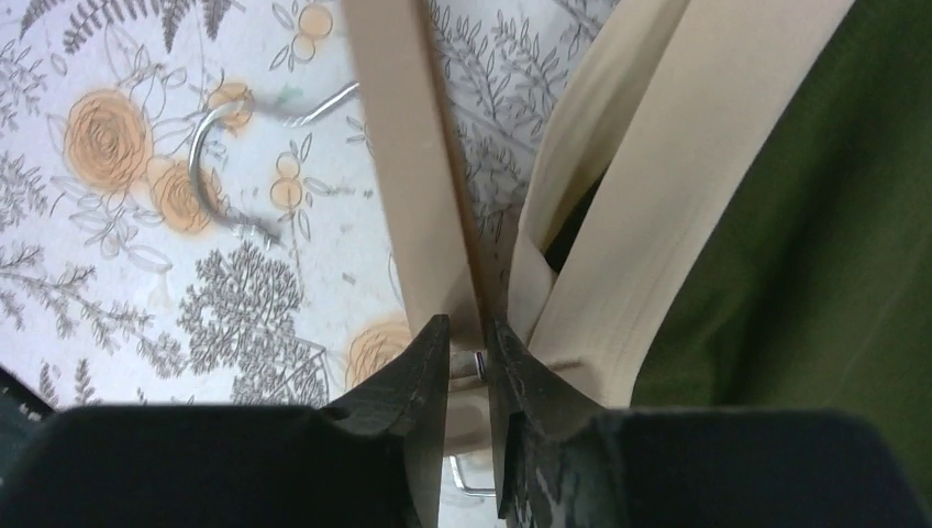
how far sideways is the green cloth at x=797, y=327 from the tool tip 10.1 centimetres right, roughly.
